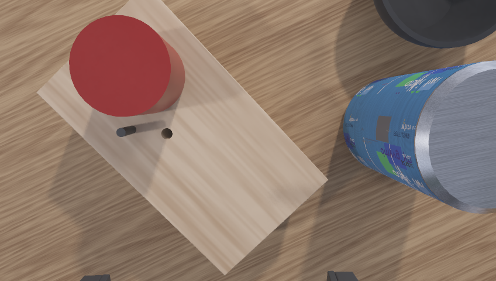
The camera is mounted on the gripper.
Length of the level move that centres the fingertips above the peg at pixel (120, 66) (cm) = 9.0
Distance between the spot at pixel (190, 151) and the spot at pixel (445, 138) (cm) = 13.2
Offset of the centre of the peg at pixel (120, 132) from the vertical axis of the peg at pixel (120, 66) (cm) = 3.2
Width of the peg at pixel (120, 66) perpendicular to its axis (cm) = 4.4
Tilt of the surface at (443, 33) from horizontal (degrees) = 61
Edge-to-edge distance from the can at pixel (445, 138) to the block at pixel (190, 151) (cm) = 3.5
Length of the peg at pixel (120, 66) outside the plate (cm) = 4.4
